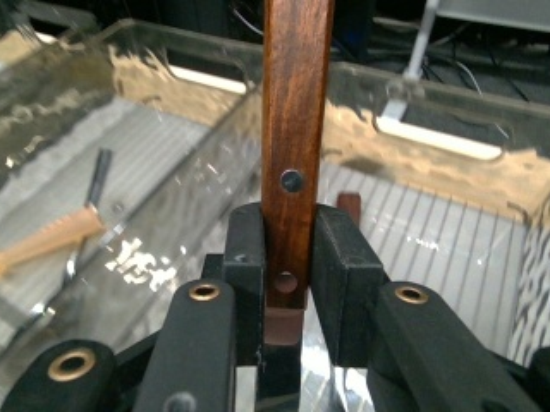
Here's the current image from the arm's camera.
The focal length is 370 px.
How far is the spot at x=296, y=102 from the spot at x=446, y=115 (centimeters)?
19.7

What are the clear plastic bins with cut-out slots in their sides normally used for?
They are normally used for storing and carrying items.

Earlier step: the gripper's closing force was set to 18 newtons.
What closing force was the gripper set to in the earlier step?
The gripper's closing force was set to 18 newtons.

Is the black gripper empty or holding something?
Holding something

From the camera's point of view, is the spot at x=296, y=102 or the spot at x=219, y=129 farther away?
spot at x=219, y=129

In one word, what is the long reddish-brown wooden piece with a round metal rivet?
Handle

